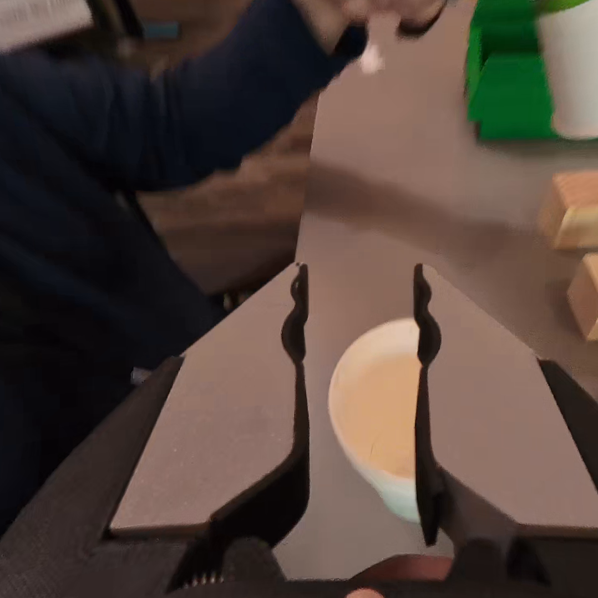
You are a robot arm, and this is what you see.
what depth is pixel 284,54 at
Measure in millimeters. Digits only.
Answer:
398
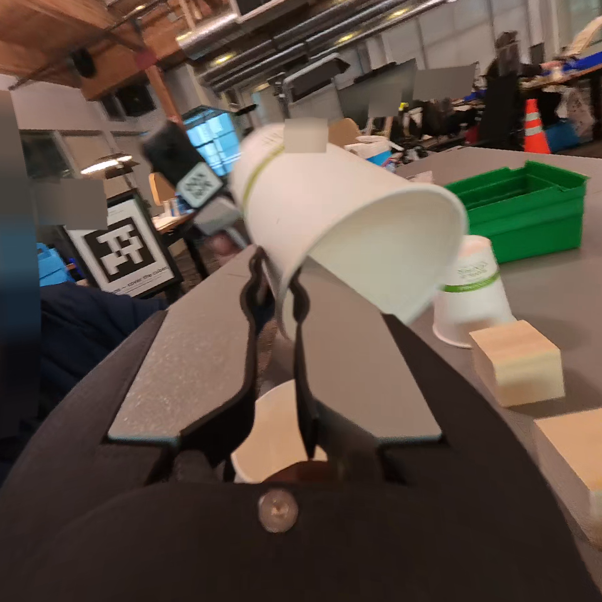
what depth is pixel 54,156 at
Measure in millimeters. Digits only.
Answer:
4118
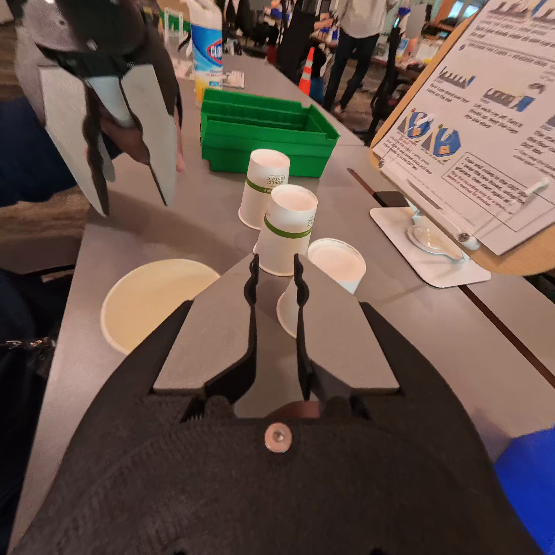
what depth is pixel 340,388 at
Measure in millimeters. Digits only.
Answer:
64
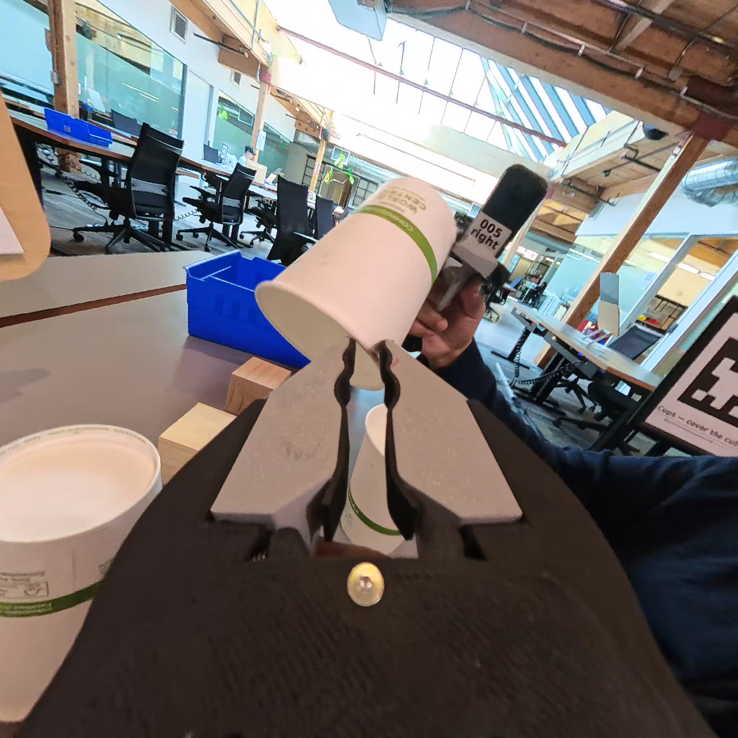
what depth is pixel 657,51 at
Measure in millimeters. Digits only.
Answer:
2946
